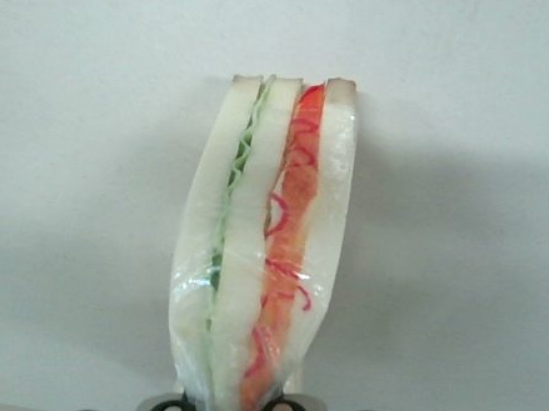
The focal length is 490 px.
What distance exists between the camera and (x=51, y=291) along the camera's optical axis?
23.2 centimetres

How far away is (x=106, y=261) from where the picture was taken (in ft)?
0.740

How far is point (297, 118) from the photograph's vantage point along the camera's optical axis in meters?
0.160

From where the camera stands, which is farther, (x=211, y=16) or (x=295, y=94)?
(x=211, y=16)

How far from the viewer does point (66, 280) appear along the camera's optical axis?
0.230m

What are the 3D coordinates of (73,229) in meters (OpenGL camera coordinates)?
(-0.092, -0.011, -0.223)

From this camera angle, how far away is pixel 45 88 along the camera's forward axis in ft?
0.676

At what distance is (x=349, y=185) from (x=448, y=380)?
0.462 ft

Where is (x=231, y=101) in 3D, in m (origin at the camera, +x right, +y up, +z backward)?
(-0.015, 0.036, -0.171)

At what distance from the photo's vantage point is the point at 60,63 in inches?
7.99

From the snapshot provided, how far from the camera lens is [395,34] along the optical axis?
19.2 cm

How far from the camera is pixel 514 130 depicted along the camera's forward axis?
19.9 cm

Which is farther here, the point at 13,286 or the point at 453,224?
the point at 13,286

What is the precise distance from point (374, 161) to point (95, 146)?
0.120 metres

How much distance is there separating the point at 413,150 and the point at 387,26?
0.166 feet

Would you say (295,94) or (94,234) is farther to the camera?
(94,234)

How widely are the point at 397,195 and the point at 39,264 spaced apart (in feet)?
0.551

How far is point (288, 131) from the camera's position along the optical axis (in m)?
0.156

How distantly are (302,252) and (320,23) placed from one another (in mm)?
104

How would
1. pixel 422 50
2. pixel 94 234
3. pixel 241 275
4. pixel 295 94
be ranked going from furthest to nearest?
pixel 94 234 → pixel 422 50 → pixel 295 94 → pixel 241 275

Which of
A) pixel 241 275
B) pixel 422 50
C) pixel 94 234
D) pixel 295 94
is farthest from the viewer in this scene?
pixel 94 234

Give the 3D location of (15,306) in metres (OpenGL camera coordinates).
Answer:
(-0.126, -0.049, -0.235)

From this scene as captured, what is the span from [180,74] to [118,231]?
3.01 inches
